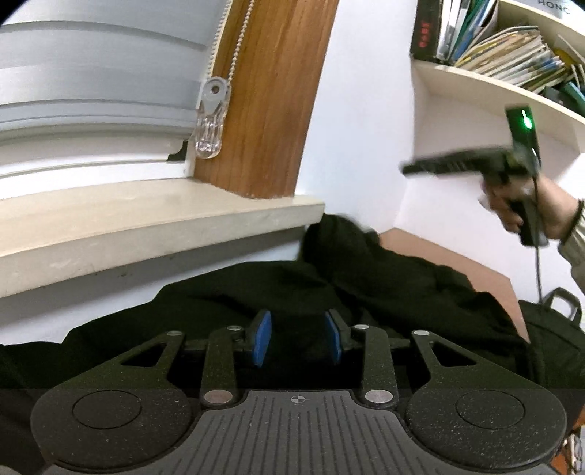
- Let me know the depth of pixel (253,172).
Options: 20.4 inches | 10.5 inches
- 10.5 inches
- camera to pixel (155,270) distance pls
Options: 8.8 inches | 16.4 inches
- 8.8 inches
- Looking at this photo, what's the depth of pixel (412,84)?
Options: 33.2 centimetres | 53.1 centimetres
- 53.1 centimetres
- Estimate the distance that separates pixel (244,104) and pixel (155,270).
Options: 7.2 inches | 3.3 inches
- 7.2 inches
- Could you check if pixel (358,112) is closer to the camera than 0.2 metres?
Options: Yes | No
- No
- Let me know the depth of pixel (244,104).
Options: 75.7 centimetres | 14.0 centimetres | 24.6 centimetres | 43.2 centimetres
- 24.6 centimetres
